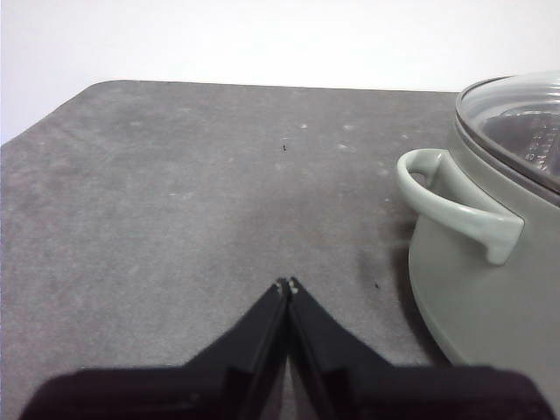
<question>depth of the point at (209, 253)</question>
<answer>333 millimeters</answer>
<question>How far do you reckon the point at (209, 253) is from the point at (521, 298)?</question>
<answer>229 millimeters</answer>
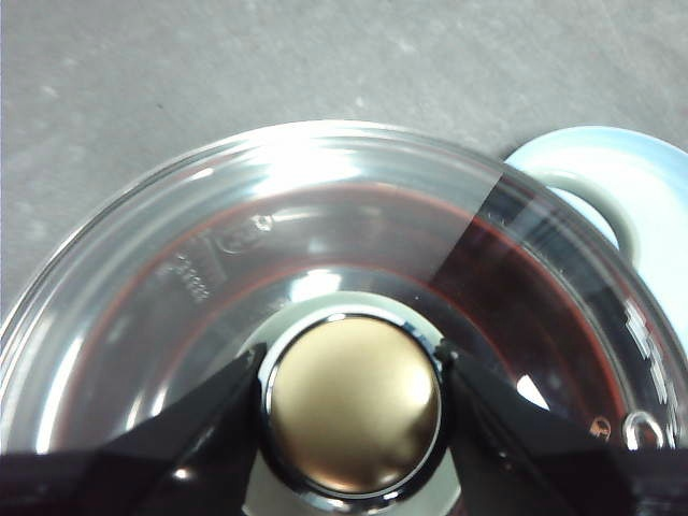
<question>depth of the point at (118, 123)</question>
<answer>382 millimeters</answer>
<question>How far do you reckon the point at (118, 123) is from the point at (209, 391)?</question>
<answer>346 millimeters</answer>
